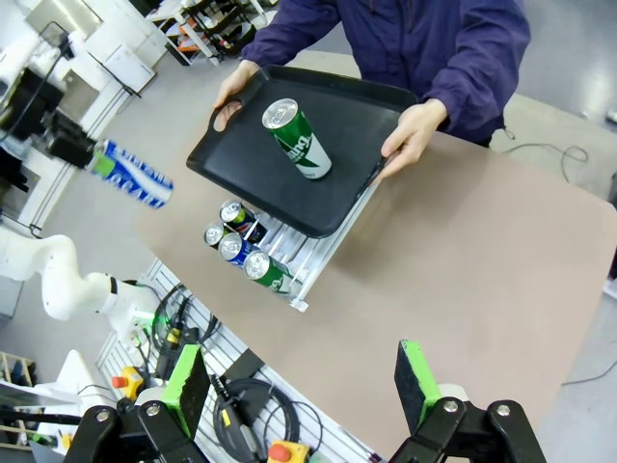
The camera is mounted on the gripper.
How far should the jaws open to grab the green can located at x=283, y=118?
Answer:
2.0 inches
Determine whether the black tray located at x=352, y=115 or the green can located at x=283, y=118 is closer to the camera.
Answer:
the green can
